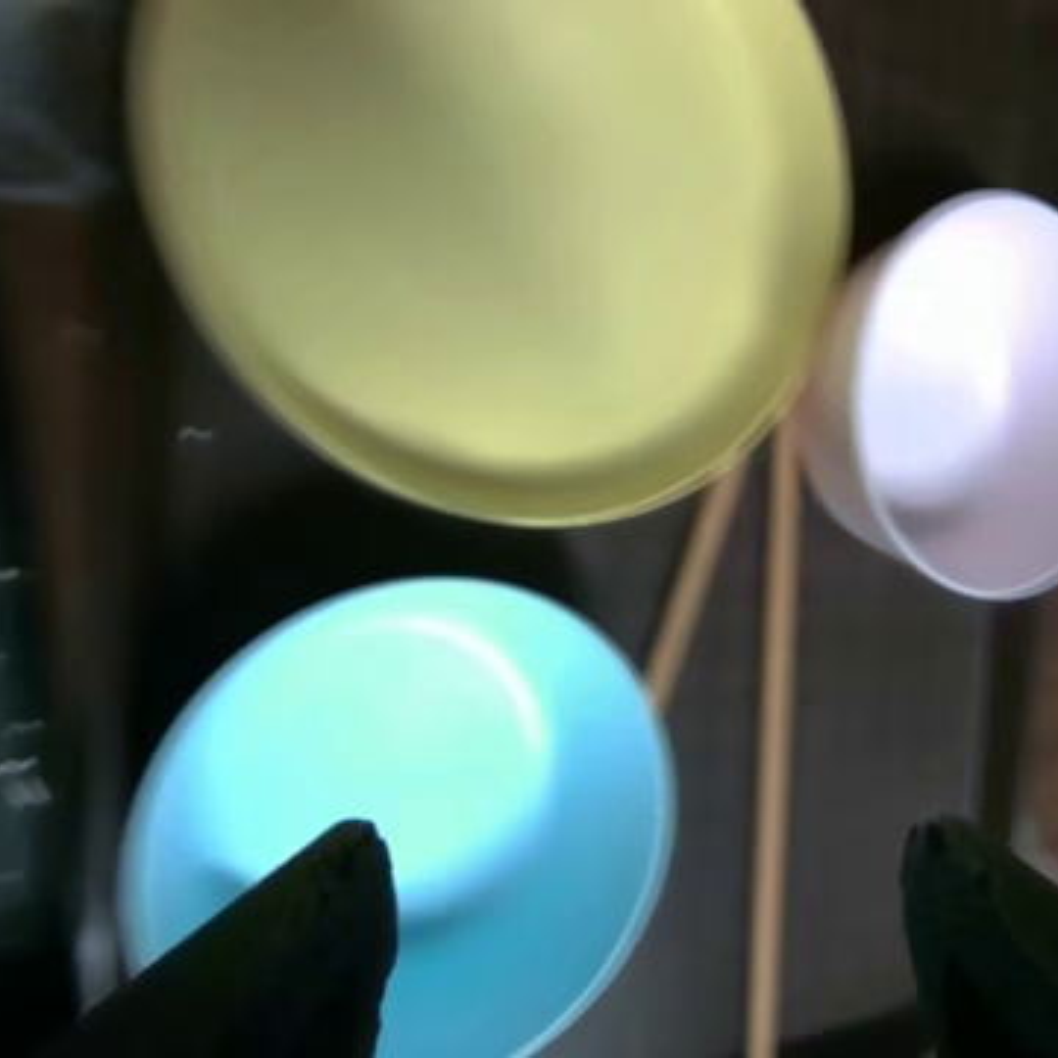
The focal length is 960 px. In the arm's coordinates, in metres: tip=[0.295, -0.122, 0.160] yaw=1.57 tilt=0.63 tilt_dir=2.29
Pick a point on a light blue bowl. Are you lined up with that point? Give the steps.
Light blue bowl: pixel (430, 709)
Spot straight below the gripper: (322, 626)
Gap right in the image ≈ 0.028 m
Gap up in the image ≈ -0.024 m
Image right, in the arm's axes = (cos(yaw), sin(yaw)) = (cos(1.57), sin(1.57)) = (0.001, 1.000)
Image up, in the arm's axes = (-sin(yaw), cos(yaw)) = (-1.000, 0.001)
Move = gap right × image right + gap up × image up = 0.028 × (0.001, 1.000) + (-0.024) × (-1.000, 0.001) = (0.024, 0.028) m
Target = tip + move = (0.295, -0.122) + (0.024, 0.028) = (0.319, -0.094) m
Length of the move = √(0.024² + 0.028²) = 0.037 m
Lined up (within 0.02 m)? 0.037 ≥ 0.02, so no
